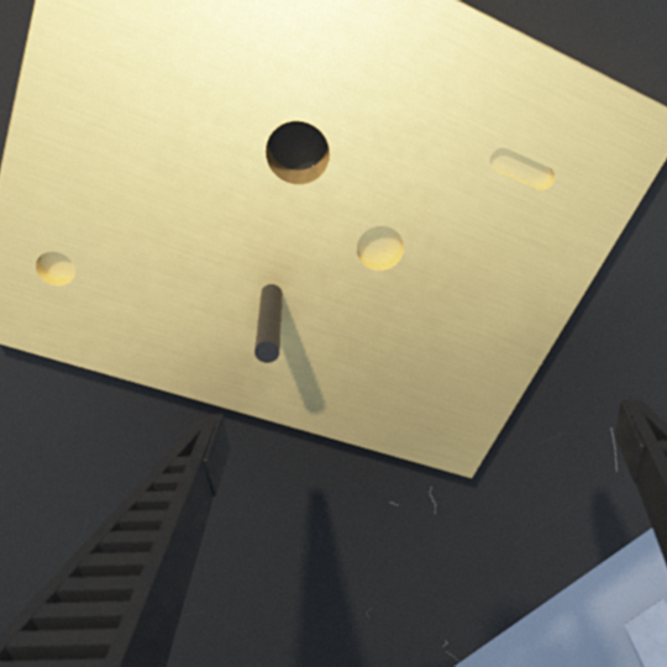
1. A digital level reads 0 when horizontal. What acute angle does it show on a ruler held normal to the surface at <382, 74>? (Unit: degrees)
90
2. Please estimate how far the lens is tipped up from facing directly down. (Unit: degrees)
29
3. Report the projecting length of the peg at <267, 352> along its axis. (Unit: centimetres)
4
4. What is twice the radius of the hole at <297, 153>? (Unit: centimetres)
2
